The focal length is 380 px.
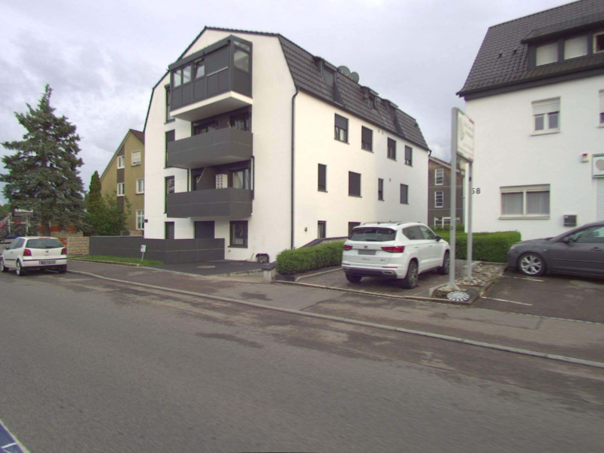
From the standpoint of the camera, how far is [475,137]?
1695cm

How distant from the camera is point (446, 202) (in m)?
49.6

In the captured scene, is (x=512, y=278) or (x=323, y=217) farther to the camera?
(x=323, y=217)

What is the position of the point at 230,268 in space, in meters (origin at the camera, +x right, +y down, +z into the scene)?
(-3.08, 1.74, 15.97)

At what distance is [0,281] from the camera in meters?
12.5

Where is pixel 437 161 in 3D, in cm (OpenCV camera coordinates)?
(1742, -822, 4989)

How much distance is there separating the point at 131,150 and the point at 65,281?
82.9ft

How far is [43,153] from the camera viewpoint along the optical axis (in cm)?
2522

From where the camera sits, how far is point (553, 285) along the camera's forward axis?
29.2 ft

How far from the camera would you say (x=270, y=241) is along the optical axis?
17990mm

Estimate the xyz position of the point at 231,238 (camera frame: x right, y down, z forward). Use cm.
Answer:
(-377, 62, 1986)

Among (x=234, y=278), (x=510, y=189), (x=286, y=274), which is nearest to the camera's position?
(x=286, y=274)

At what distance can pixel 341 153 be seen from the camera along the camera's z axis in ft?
67.4

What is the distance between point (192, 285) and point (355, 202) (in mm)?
12946

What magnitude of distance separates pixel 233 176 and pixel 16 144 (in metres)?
18.0

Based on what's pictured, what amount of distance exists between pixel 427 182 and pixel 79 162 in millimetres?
27363

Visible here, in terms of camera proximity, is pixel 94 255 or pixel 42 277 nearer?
pixel 42 277

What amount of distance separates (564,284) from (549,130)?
878 cm

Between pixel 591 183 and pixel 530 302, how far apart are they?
9714 mm

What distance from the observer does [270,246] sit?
58.9 feet

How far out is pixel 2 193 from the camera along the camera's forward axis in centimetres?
2513

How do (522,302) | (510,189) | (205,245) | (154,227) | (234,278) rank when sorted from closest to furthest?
(522,302) → (234,278) → (510,189) → (205,245) → (154,227)

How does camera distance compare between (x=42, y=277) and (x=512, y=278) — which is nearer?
(x=512, y=278)
